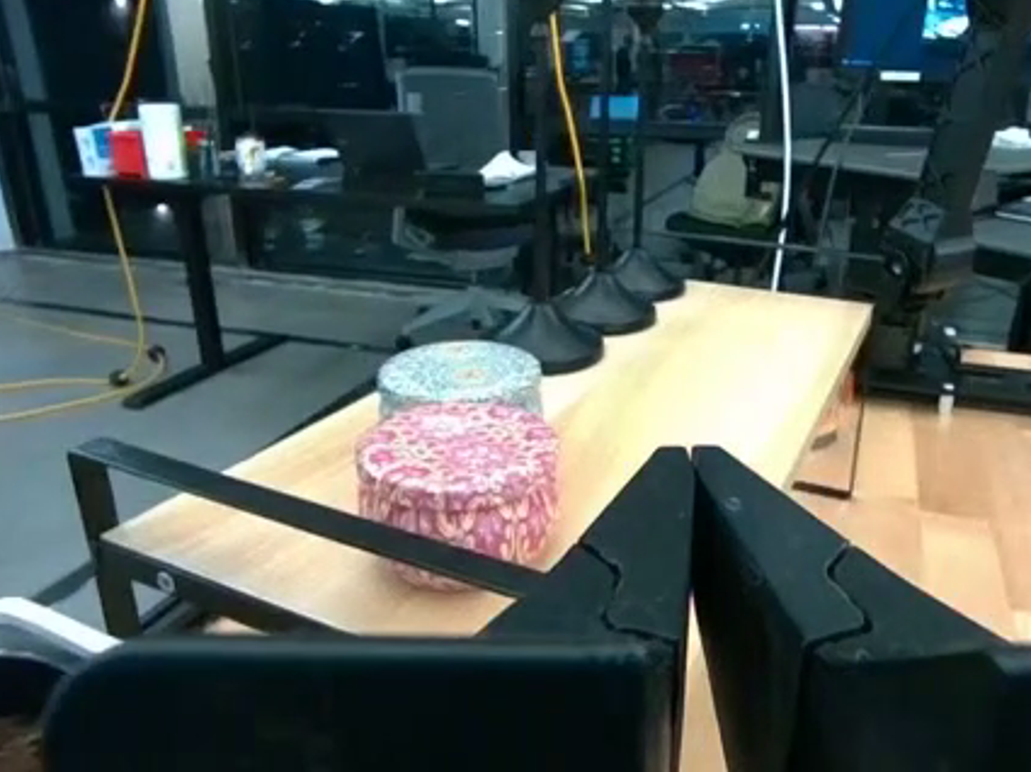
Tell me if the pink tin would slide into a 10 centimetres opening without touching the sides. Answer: yes
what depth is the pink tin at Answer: roughly 23.3 centimetres
